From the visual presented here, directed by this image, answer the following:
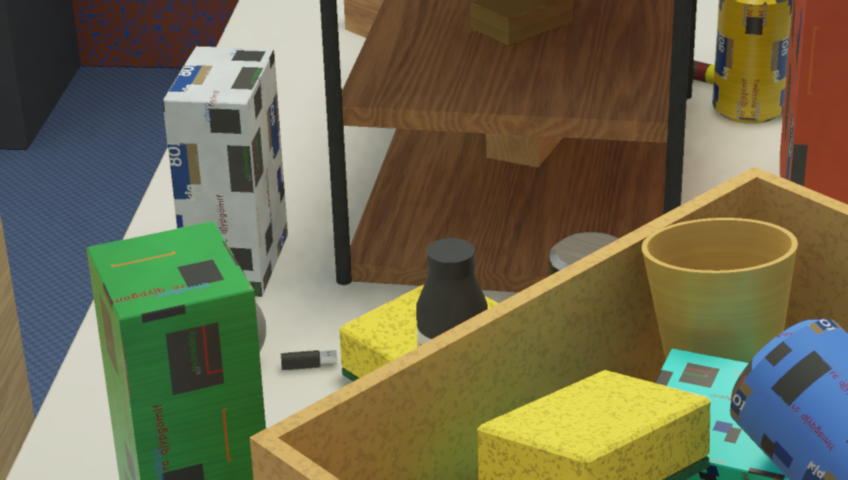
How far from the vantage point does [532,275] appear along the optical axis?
130.0 centimetres

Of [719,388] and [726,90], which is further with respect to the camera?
[726,90]

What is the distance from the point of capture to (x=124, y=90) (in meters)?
3.238

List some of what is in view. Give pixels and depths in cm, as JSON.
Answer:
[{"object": "plug", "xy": [307, 359], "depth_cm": 122.3}, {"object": "box", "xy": [230, 153], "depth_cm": 125.4}]

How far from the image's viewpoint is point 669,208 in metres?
1.247

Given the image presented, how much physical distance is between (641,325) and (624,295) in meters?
0.033

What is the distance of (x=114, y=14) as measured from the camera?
10.722 ft

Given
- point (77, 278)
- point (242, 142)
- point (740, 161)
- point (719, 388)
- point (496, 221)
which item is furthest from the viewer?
point (77, 278)

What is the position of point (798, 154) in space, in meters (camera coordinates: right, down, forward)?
(0.267, -0.061, 1.266)

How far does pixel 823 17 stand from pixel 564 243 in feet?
0.864

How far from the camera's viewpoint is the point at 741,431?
0.935m

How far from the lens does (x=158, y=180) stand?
4.836ft

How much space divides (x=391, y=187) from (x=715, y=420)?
1.732 feet

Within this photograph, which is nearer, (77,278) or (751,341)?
(751,341)

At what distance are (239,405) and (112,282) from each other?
3.73 inches

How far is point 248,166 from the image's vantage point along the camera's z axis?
125.7 centimetres

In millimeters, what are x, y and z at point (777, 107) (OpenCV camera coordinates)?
(305, -114, 1529)

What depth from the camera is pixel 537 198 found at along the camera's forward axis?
1400 millimetres
